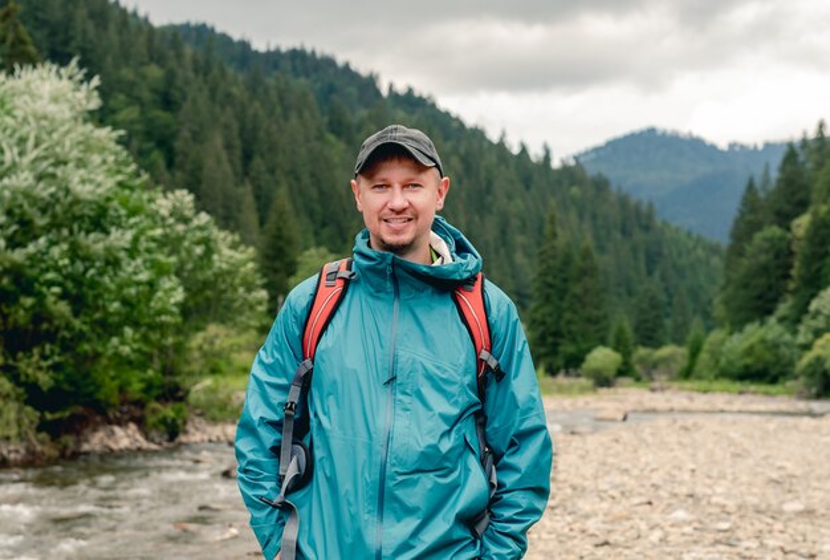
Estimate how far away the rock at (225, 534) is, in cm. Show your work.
Edge pixels: (215, 538), (239, 532)
Real span ≈ 37.4 cm
Span in the image = √((239 - 215)² + (538 - 532)²) = 25 px
Focal length ≈ 850 px
Depth = focal length × real span / span in the image = 850 × 37.4 / 25 = 1271.6 cm
